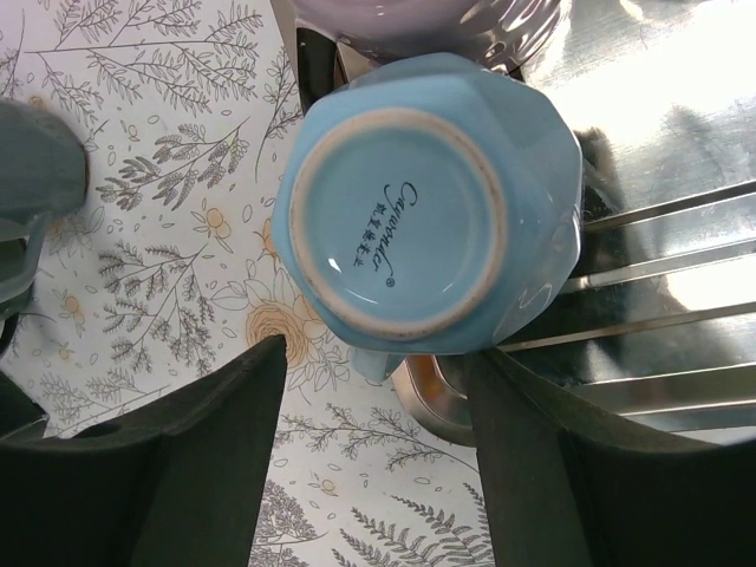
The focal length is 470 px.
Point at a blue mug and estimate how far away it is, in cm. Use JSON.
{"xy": [427, 215], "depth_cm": 9.3}
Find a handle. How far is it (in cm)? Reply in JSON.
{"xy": [315, 50], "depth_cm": 12.7}
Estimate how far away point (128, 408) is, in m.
0.31
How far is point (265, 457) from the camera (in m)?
0.12
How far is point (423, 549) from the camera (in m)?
0.26
